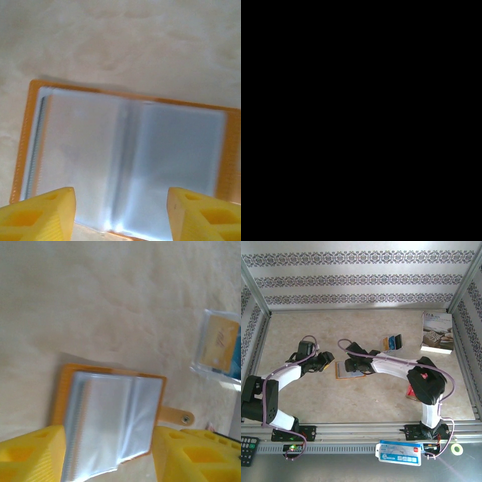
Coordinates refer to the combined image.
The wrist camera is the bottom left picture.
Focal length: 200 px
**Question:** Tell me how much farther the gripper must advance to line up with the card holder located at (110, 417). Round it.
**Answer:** About 7 cm

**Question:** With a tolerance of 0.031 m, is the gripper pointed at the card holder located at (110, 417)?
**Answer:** No

